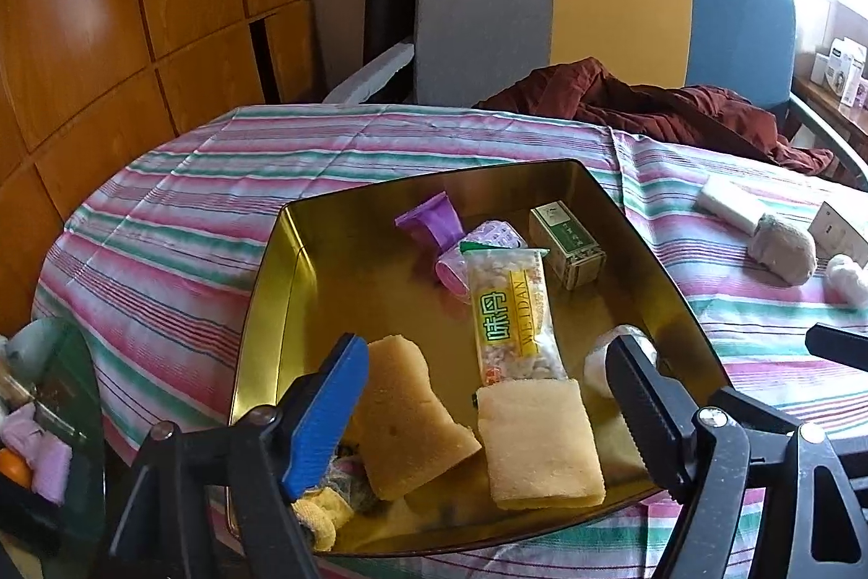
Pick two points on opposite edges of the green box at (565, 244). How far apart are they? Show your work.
Real size ~ 7.7 cm
Endpoints: (539, 206), (592, 281)
Apparent size = sqrt((592 - 539)**2 + (281 - 206)**2) = 92 px
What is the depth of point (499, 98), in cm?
64.1
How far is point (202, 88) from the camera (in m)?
0.745
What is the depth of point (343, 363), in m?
0.101
